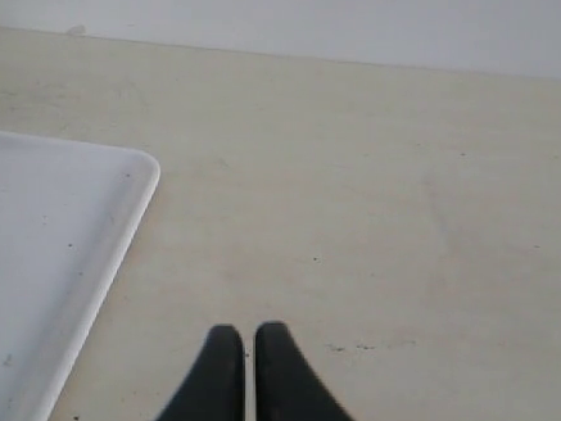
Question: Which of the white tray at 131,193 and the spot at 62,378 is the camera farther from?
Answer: white tray at 131,193

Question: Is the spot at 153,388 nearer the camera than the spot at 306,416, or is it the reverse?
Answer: spot at 306,416

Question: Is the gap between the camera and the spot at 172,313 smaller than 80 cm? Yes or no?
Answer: Yes

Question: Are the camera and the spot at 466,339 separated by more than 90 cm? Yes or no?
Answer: No

